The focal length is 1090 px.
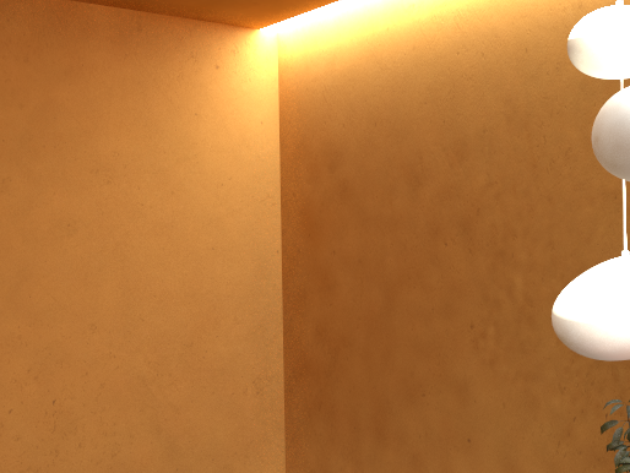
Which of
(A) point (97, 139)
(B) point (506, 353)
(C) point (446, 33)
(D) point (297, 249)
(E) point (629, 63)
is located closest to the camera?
(E) point (629, 63)

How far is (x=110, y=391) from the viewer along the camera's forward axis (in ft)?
18.0

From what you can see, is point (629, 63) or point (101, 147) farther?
point (101, 147)

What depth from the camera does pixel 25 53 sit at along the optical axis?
5.32 metres

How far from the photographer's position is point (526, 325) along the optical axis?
4.71 metres

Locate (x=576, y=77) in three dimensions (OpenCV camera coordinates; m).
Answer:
(1.08, -0.65, 4.52)

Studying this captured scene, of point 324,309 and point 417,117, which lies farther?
point 324,309

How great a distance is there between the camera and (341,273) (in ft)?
18.8

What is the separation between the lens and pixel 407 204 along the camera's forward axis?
534cm

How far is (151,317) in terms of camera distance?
5.66m

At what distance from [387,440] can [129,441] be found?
133cm

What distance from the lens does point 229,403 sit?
5919 mm

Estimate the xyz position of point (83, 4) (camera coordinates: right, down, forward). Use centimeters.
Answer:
(-117, -117, 552)

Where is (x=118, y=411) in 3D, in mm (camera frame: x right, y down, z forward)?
(-1005, 892, 5515)

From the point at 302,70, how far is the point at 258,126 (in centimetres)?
40

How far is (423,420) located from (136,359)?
151cm

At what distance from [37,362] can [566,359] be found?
252cm

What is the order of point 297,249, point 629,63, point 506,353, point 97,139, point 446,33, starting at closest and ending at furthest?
point 629,63 < point 506,353 < point 446,33 < point 97,139 < point 297,249

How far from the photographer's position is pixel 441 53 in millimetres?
5161

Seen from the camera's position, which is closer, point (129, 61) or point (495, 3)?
point (495, 3)

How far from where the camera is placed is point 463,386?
197 inches

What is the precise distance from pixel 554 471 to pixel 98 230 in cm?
252

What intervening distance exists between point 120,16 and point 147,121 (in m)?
0.55
